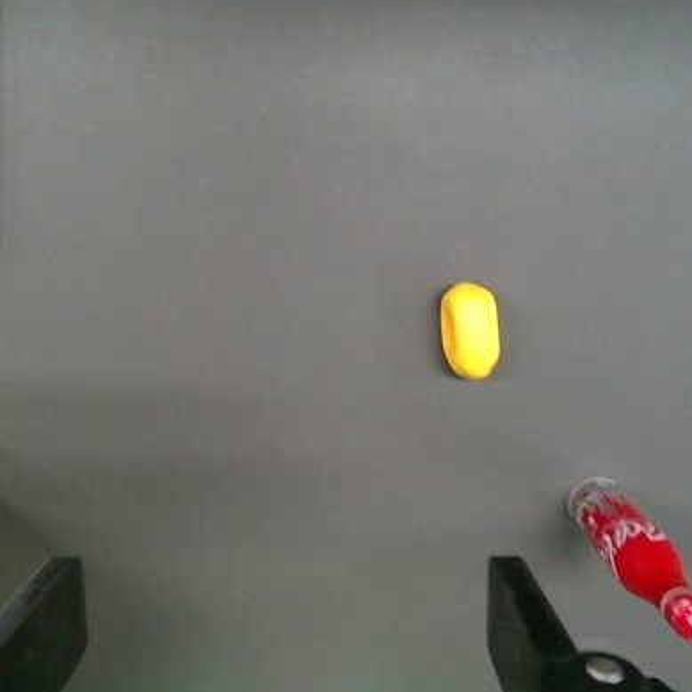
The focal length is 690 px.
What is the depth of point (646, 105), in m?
0.566
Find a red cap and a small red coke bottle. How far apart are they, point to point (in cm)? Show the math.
Red cap: at (687, 611), depth ≈ 46.0 cm
Small red coke bottle: at (635, 548), depth ≈ 52.1 cm
Gap across the image ≈ 2.5 cm
Depth gap = 52.1 - 46.0 = 6.1 cm
Total distance = √(gap across the image² + depth gap²) = √(2.5² + 6.1²) = 6.6 cm
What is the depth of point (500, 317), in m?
0.603
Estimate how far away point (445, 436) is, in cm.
62.6
